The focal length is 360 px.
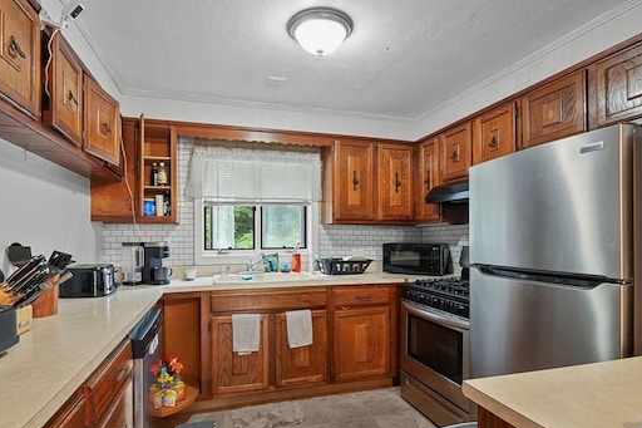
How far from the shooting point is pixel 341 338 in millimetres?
2899

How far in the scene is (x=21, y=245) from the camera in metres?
1.72

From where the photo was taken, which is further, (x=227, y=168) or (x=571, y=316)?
(x=227, y=168)

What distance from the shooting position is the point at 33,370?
95cm

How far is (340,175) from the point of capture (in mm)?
3415

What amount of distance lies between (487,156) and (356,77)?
1.13 meters

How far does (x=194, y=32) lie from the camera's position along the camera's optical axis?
2161mm

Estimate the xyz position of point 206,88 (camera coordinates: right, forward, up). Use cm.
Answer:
(-93, 297, 101)

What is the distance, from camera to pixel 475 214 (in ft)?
6.76

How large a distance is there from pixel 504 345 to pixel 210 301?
6.27 feet

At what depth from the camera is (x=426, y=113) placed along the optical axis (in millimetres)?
3589

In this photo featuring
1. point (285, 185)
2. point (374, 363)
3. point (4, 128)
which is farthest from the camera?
point (285, 185)

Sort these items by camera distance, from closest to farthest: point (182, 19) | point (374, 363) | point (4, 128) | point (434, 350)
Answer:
point (4, 128) → point (182, 19) → point (434, 350) → point (374, 363)

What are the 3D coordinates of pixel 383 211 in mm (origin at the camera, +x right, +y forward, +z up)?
(593, 3508, 17)

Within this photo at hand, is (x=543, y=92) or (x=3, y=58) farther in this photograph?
(x=543, y=92)

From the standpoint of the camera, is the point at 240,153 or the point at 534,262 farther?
the point at 240,153

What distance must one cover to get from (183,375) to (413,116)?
3095 mm

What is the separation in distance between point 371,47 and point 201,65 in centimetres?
119

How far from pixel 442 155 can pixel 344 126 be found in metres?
0.96

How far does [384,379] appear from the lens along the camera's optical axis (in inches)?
118

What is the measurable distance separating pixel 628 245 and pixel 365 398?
2.12 meters

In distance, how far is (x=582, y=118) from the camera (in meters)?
2.05

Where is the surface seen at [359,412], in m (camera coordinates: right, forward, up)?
(0.27, 2.57, -1.43)
